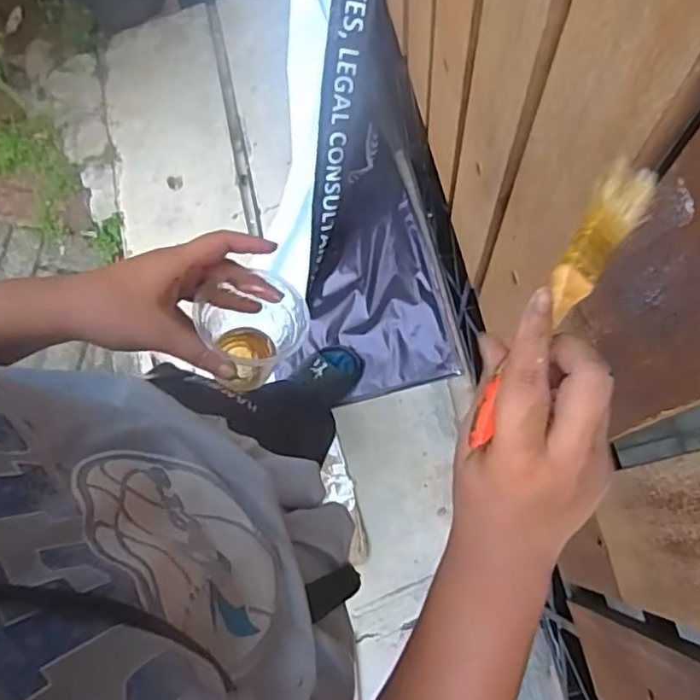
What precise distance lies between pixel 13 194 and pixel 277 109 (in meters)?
0.811

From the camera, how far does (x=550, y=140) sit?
21.65 inches

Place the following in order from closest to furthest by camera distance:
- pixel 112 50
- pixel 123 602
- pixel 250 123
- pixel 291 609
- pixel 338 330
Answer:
pixel 123 602, pixel 291 609, pixel 338 330, pixel 250 123, pixel 112 50

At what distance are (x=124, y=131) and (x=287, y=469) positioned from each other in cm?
162.2

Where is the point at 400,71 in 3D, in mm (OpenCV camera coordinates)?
(116, -626, 1384)

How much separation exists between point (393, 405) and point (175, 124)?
104.0 cm

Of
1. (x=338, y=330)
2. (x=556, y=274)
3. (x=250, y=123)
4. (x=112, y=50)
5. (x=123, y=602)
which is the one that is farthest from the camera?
(x=112, y=50)

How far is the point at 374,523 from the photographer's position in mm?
1410

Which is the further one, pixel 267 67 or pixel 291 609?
pixel 267 67

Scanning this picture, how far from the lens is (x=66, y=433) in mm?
319

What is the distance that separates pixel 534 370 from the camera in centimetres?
30.1

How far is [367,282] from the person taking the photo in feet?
5.020

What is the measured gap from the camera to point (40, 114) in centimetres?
190.5

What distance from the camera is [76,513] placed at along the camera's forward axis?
271mm

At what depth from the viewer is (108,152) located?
5.970ft

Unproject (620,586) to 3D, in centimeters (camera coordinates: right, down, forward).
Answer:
(28.8, 25.2, 64.7)

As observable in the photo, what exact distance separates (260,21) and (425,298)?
97.0cm

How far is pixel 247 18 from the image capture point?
70.83 inches

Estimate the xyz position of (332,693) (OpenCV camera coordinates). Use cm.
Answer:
(-1.1, 23.3, 42.7)

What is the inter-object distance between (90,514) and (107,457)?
0.061 m

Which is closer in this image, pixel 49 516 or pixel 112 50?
pixel 49 516

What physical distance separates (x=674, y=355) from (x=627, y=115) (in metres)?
0.167

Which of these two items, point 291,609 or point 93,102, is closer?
point 291,609
